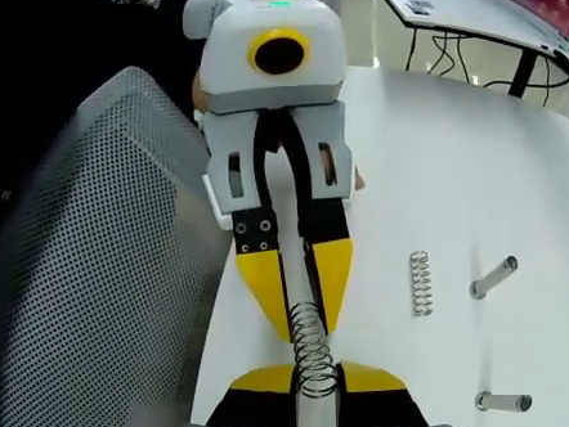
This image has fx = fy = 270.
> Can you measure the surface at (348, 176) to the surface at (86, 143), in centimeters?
I get 18.5 cm.
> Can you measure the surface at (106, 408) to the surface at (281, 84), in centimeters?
I get 25.4 cm.
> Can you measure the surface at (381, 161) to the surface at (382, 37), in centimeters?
I get 248.0 cm.
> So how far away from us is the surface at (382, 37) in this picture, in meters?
2.013 m, roughly.
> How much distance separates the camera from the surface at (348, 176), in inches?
I'd estimate 5.6 in.
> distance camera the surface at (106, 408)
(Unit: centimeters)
Depth: 13.5 cm.
